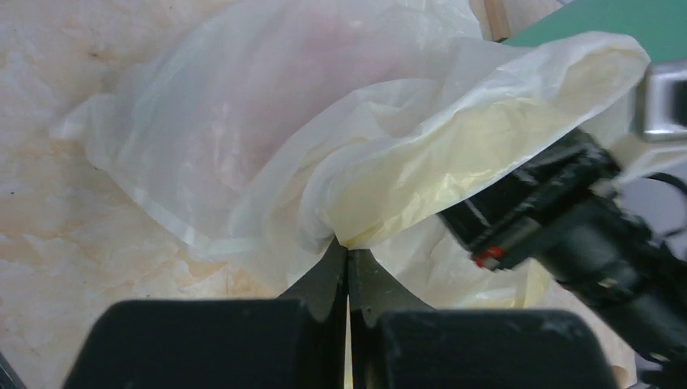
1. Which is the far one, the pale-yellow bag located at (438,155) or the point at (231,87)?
the point at (231,87)
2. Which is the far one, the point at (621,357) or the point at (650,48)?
the point at (621,357)
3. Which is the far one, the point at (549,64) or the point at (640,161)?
the point at (640,161)
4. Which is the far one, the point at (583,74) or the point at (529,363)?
the point at (583,74)
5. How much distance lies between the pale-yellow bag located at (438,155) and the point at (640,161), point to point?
138 millimeters
